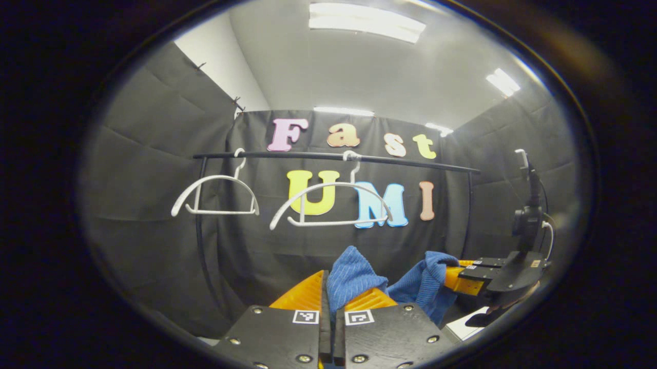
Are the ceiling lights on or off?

The ceiling lights are on.

Identify whichever of pixel column 281, row 67 and pixel column 461, row 212 lies farther from the camera.

Pixel column 281, row 67

closer to camera: pixel column 464, row 234 or the point @ column 333, row 156?

The point @ column 333, row 156

How far away does pixel column 385, row 91 sit from the point where this was shot?

78.3 inches

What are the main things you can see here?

Hangers, a rail, colourful letters, blue fabric, grippers, black curtains and ceiling lights.

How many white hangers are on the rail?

There are two white hangers on the rail.

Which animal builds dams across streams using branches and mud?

Beavers build dams across streams using branches and mud.

Does pixel column 382, row 244 or pixel column 242, row 82 sit farther from the camera?

Pixel column 242, row 82

